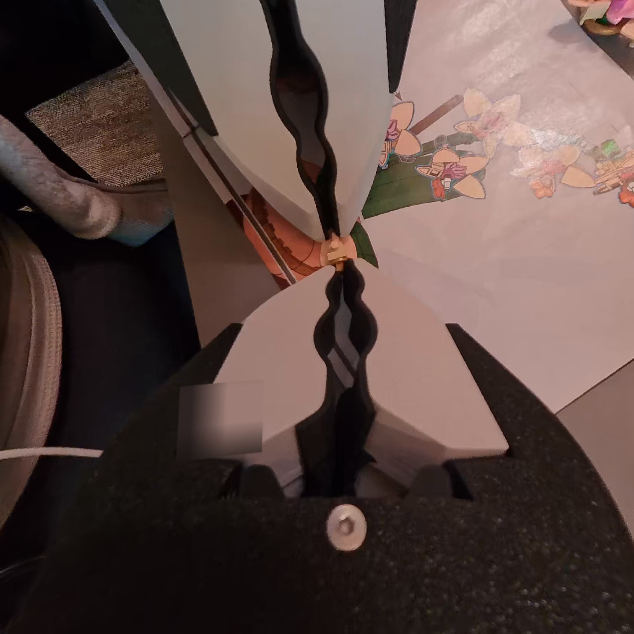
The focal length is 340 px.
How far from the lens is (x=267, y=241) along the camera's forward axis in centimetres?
15.5

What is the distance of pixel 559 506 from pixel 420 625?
3.0cm

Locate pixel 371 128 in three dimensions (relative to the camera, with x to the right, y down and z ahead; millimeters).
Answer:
(20, -66, 111)

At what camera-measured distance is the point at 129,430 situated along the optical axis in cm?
7.2

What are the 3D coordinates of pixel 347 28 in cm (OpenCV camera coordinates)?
(1.0, -8.7, 9.4)

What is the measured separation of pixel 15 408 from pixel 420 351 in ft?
0.679

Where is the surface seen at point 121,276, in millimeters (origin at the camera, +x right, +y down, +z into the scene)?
(-136, -31, 254)

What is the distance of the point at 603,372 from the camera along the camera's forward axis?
0.120 metres

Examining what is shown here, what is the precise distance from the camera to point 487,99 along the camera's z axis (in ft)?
0.455

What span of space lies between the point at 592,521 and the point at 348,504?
3.9 cm

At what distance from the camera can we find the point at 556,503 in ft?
0.179

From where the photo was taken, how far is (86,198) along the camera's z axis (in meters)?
0.220

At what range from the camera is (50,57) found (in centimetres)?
25.0

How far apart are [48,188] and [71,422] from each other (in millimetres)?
133

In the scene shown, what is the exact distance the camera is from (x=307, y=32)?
0.311ft

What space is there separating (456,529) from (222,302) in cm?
12.9

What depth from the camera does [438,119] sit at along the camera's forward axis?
0.143 metres
